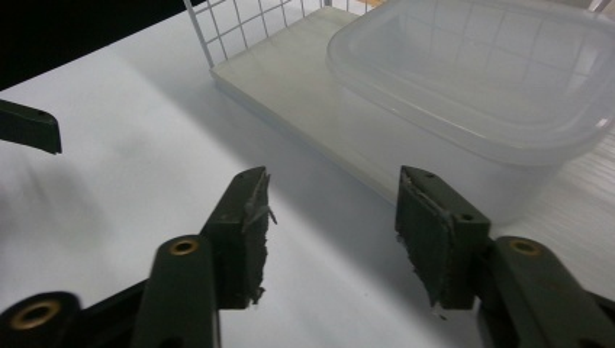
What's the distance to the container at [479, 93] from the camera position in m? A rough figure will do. 0.23 metres.
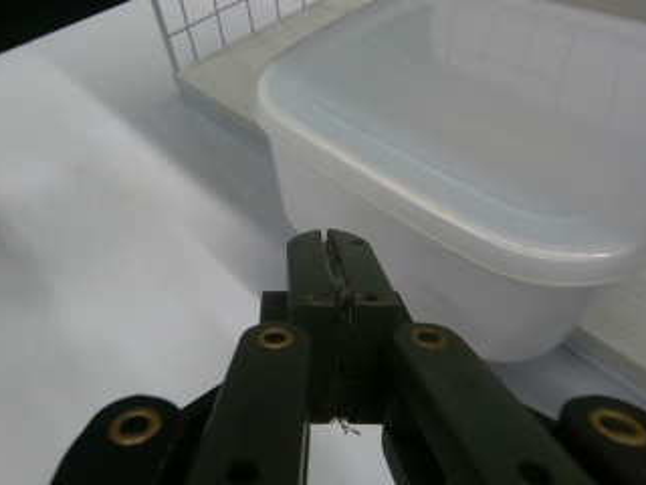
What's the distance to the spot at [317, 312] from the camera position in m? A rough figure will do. 0.08 metres.
